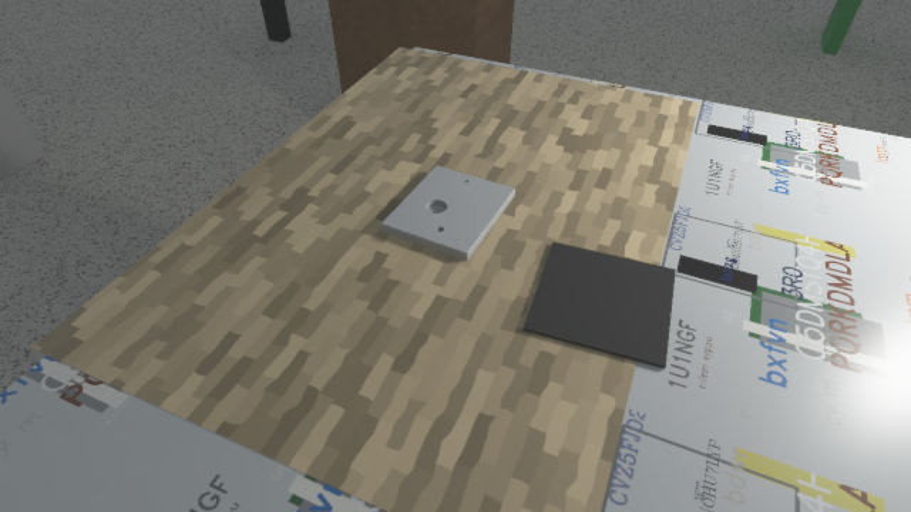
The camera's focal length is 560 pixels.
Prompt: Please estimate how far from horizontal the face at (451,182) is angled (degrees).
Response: around 0 deg

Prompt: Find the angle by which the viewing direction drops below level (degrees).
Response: around 43 deg

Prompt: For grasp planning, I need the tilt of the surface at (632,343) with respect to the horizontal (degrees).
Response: around 0 deg

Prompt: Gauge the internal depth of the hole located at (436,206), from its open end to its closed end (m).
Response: around 0.007 m

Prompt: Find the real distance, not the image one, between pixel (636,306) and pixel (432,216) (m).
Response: around 0.204 m

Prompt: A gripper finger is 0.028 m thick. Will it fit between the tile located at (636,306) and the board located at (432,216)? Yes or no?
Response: yes

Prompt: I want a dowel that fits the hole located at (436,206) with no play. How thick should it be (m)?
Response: around 0.021 m

